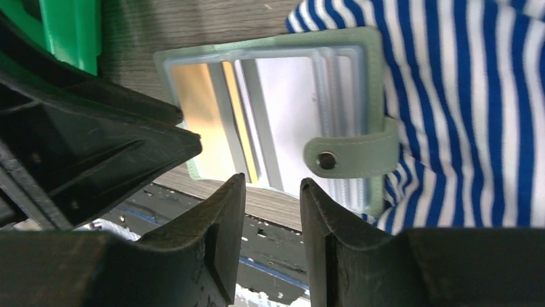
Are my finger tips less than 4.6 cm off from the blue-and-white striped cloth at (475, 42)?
No.

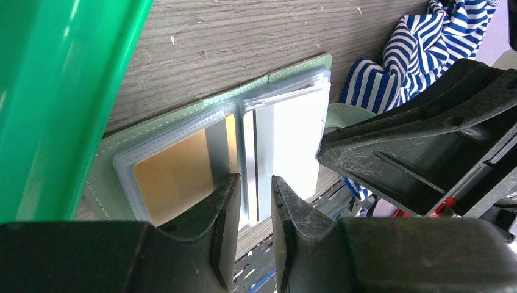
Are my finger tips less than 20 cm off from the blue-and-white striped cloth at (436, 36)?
No.

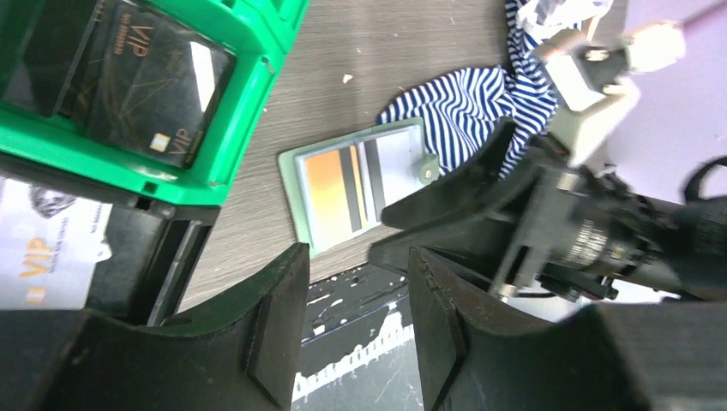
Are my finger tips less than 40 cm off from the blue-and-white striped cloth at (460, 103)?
Yes.

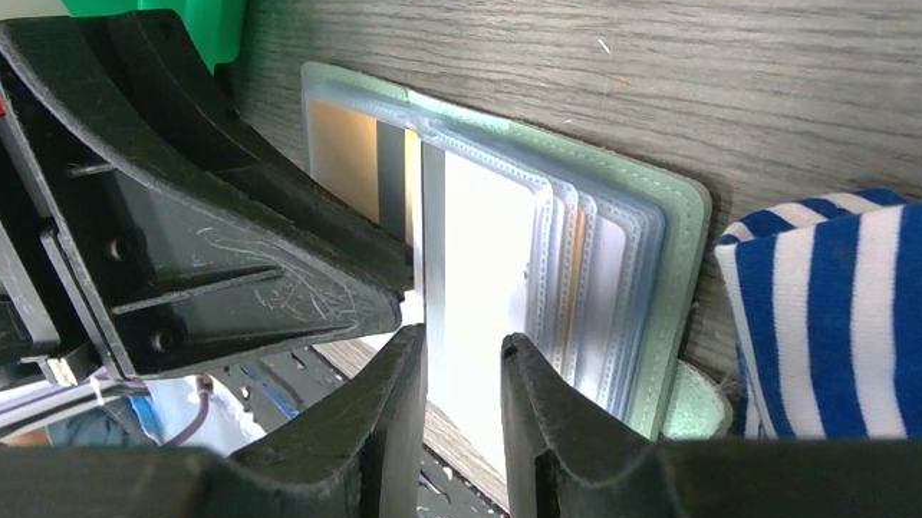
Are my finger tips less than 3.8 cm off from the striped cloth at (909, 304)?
No.

